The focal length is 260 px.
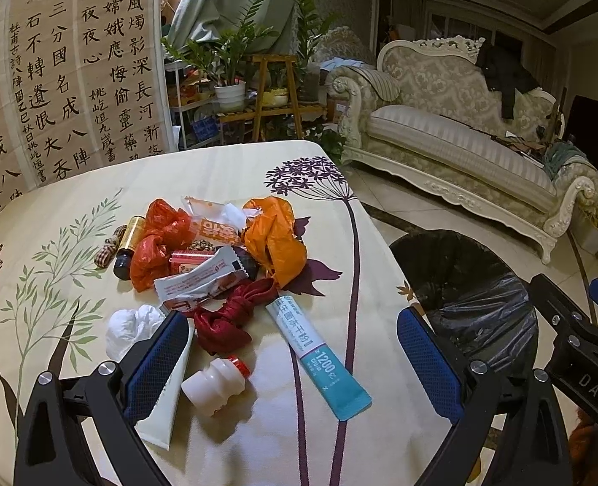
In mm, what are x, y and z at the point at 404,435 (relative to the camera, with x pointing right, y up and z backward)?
(65, -117, -116)

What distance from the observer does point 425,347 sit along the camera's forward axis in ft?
0.28

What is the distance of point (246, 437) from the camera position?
0.12 meters

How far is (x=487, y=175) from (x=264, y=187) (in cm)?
136.9

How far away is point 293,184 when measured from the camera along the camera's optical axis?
319 mm

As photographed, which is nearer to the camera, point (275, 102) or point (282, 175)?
point (282, 175)

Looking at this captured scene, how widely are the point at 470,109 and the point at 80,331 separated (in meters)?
2.19

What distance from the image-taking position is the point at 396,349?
0.16 metres

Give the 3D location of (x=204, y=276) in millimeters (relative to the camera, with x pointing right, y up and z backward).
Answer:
(-68, -25, -177)

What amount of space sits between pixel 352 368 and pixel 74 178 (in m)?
0.56

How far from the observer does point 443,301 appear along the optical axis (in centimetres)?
39.5

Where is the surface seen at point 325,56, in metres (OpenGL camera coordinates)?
(0.320, 2.145, -2.407)

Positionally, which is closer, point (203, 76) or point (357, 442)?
point (357, 442)

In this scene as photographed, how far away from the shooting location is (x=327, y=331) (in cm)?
17.2

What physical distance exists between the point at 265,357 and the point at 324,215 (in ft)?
0.53

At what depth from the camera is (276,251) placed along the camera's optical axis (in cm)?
18.5

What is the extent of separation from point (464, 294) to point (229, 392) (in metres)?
0.41

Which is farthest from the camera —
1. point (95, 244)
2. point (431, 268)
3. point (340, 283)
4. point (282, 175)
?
point (431, 268)

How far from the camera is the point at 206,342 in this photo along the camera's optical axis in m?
0.14

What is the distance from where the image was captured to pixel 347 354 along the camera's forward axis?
160 millimetres

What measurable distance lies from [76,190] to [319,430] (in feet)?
1.62

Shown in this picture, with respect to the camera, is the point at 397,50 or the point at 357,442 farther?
the point at 397,50

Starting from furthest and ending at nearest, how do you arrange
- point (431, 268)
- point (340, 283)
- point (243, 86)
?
1. point (243, 86)
2. point (431, 268)
3. point (340, 283)
